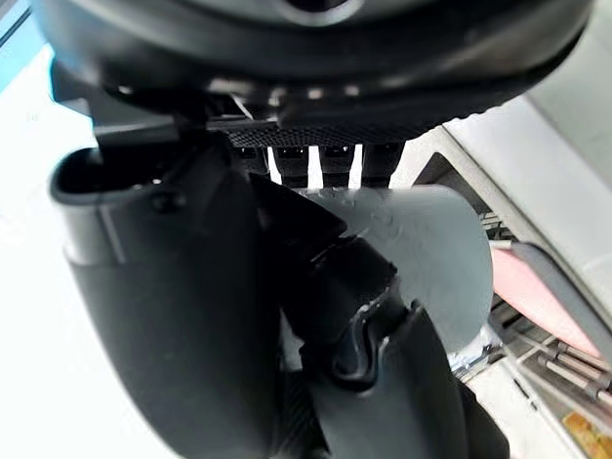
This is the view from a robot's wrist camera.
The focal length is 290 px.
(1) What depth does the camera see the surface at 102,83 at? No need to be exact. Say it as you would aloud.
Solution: fifty-two millimetres
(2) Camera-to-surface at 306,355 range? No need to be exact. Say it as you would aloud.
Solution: sixty-six millimetres
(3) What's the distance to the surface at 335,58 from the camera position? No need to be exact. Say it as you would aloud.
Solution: forty-eight millimetres
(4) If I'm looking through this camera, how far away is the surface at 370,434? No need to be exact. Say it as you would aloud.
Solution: sixty-three millimetres
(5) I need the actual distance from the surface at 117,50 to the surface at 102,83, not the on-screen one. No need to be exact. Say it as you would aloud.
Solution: nine millimetres
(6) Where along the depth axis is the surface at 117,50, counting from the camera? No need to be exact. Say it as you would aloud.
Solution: forty-seven millimetres
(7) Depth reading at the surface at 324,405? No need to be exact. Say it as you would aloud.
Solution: sixty-five millimetres
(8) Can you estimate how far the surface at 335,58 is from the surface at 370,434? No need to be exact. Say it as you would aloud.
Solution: seventy-four millimetres
